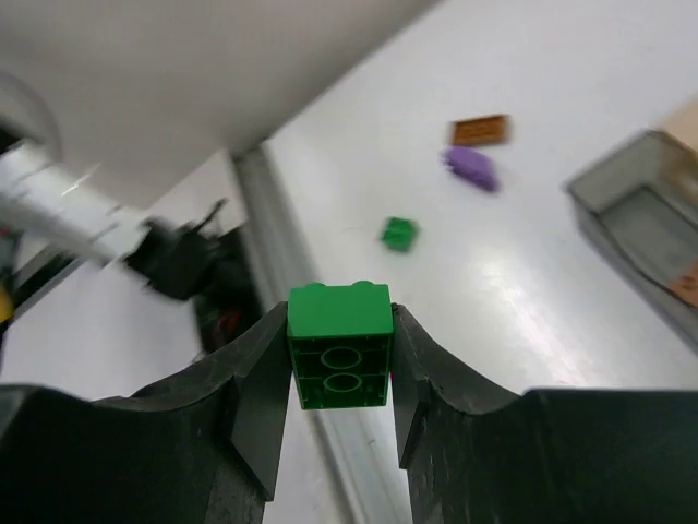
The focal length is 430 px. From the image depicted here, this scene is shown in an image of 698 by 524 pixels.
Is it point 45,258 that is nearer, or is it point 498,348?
point 498,348

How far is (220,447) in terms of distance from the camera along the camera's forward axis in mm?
70

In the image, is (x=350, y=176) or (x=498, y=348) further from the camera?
(x=350, y=176)

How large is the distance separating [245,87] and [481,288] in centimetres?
50.2

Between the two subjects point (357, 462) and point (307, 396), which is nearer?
point (307, 396)

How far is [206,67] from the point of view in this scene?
2.098 feet

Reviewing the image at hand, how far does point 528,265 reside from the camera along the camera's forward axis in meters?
0.406

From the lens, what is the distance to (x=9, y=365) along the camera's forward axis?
0.800 m

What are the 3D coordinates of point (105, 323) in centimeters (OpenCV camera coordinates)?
(-42.1, 10.7, 70.5)

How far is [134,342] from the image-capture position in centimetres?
64.7

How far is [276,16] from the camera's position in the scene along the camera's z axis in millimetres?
625

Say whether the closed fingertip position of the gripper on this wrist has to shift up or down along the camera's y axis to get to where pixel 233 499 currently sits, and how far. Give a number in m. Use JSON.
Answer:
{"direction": "down", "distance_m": 0.025}

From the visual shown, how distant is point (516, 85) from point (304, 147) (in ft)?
1.011

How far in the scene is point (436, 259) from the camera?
0.457m

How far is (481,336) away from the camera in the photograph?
0.399 metres

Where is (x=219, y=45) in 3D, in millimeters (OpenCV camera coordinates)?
(-204, -314, 625)

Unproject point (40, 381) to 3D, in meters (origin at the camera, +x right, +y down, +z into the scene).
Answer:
(-0.545, 0.210, 0.725)

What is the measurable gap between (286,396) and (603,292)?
1.089 feet

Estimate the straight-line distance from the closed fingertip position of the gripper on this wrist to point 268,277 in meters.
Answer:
0.434

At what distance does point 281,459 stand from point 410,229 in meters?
0.275

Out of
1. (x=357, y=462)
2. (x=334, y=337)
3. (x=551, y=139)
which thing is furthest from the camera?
(x=551, y=139)

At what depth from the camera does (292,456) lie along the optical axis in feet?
1.421

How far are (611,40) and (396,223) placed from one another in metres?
0.313

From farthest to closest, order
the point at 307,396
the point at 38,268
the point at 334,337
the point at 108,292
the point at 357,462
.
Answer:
the point at 38,268, the point at 108,292, the point at 357,462, the point at 307,396, the point at 334,337

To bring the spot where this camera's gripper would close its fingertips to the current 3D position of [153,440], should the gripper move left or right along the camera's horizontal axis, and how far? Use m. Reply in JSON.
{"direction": "left", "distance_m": 0.018}

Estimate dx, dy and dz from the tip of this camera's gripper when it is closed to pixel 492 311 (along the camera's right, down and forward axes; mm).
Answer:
(132, 31, 255)

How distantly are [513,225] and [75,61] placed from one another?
605mm
